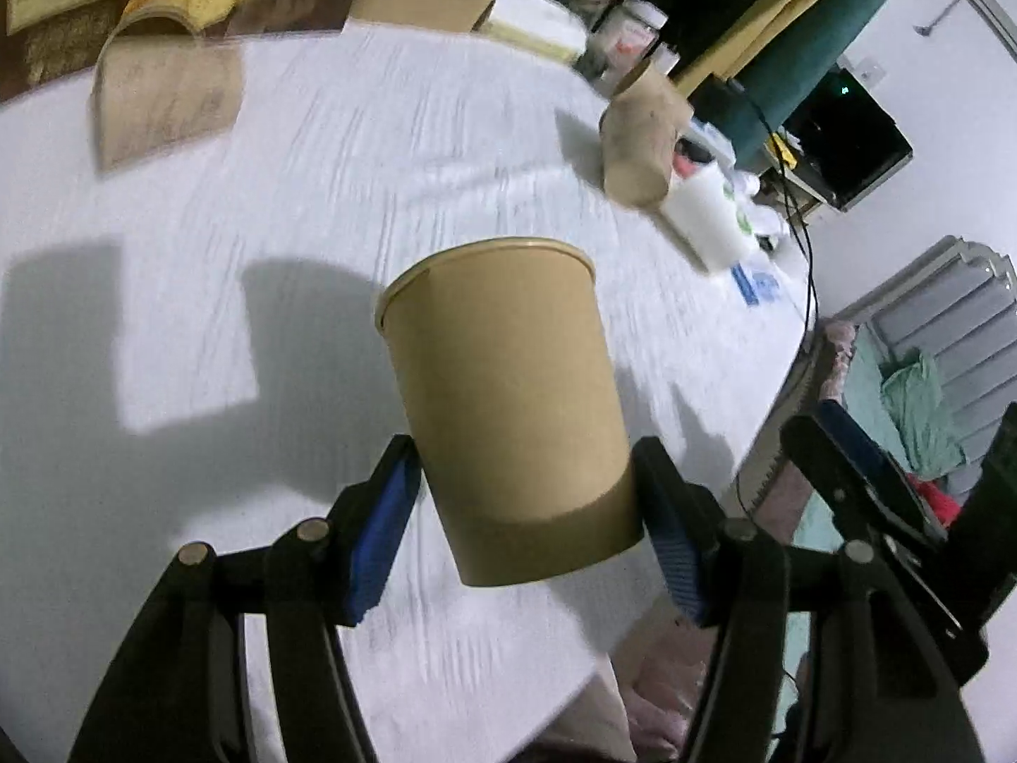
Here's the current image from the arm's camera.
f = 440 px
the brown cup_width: 5 cm
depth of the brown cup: 9 cm
